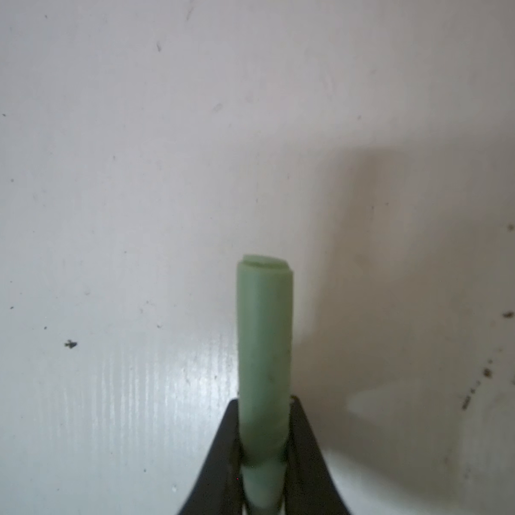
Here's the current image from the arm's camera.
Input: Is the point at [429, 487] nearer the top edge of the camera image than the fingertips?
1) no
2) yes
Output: 1)
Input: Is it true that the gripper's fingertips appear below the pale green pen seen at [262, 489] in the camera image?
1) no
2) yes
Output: 1)
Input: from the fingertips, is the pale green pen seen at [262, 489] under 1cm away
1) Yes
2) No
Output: 2)
